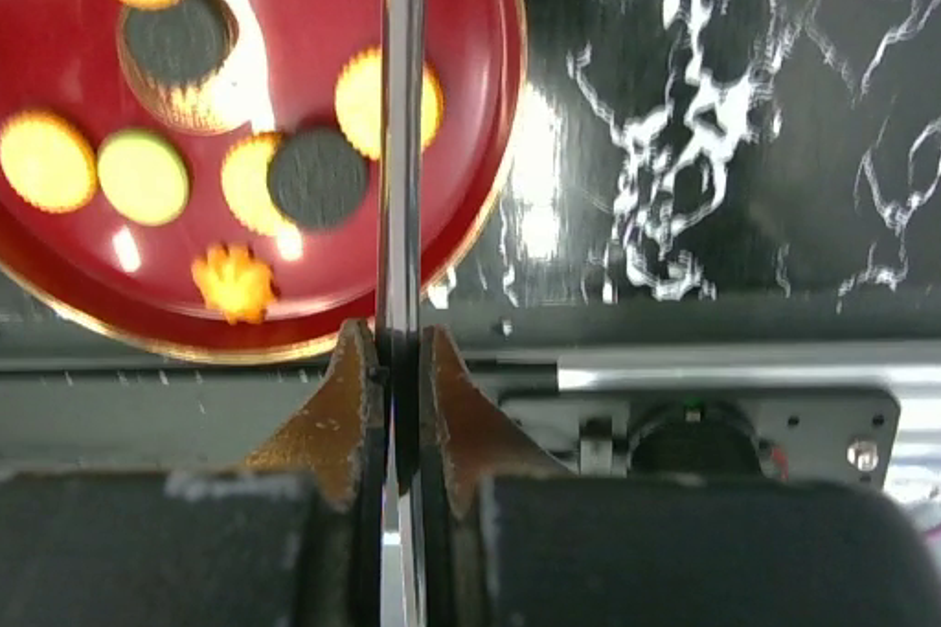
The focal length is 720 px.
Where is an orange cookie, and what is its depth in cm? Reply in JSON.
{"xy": [232, 280], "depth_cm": 36.7}
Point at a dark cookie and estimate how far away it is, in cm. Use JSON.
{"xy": [318, 179], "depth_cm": 32.3}
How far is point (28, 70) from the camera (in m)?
0.342
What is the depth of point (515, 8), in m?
0.279
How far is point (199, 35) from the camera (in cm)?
30.9
